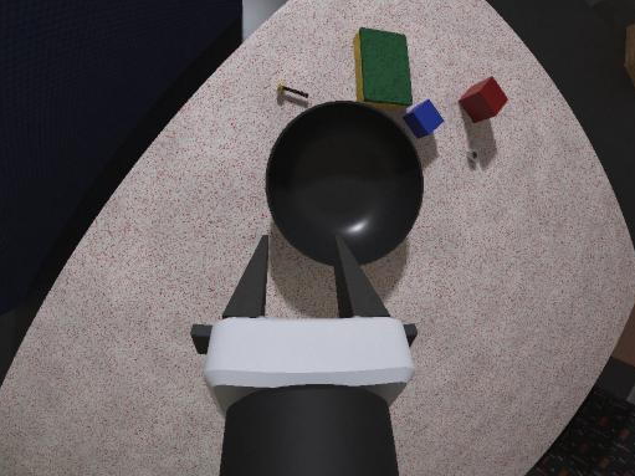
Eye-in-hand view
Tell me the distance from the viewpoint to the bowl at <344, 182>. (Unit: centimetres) about 36.7 cm
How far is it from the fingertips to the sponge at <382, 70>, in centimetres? about 27.0 cm
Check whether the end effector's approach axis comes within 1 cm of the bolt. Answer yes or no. no
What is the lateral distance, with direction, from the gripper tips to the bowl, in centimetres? right 6.1 cm
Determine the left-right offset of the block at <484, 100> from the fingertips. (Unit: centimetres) right 24.7 cm
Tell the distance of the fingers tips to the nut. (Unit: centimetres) about 34.7 cm
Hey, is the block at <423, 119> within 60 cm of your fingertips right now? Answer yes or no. yes
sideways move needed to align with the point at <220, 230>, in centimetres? left 8.1 cm
